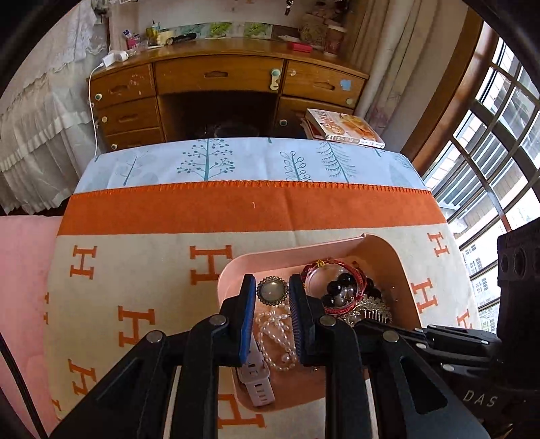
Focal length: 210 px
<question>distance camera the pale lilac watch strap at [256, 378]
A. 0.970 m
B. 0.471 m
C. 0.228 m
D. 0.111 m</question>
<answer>D. 0.111 m</answer>
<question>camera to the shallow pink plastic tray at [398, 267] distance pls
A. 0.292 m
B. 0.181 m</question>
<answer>B. 0.181 m</answer>
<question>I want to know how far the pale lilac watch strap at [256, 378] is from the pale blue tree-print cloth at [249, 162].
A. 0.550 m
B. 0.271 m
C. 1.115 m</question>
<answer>B. 0.271 m</answer>
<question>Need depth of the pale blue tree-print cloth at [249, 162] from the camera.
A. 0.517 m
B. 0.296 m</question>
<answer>B. 0.296 m</answer>
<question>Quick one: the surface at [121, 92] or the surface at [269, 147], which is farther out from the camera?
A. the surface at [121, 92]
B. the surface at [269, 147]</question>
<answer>A. the surface at [121, 92]</answer>
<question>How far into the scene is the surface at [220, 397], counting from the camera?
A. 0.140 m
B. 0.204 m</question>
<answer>A. 0.140 m</answer>
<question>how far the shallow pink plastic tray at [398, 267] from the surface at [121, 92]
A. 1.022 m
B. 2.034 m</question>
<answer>A. 1.022 m</answer>
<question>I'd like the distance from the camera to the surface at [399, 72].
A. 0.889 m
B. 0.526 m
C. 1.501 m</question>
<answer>B. 0.526 m</answer>
